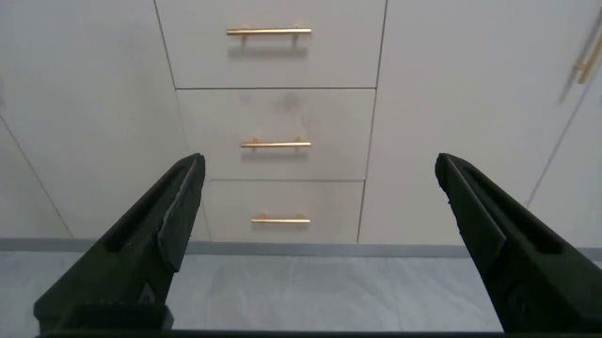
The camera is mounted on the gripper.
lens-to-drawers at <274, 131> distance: 26 inches
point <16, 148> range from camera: 28 inches
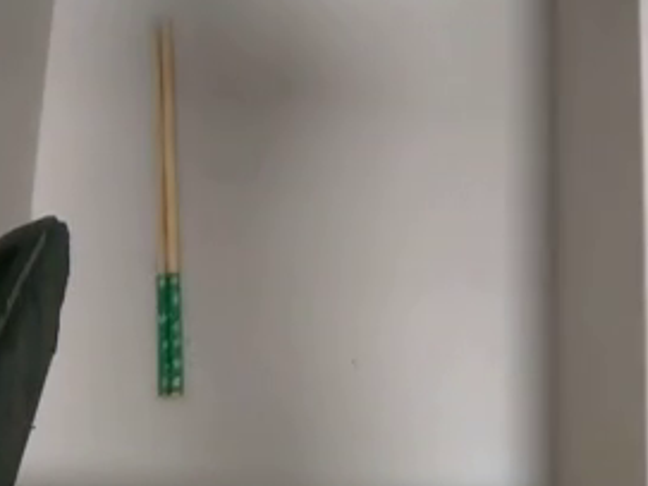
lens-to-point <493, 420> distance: 18 inches
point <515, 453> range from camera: 18 inches
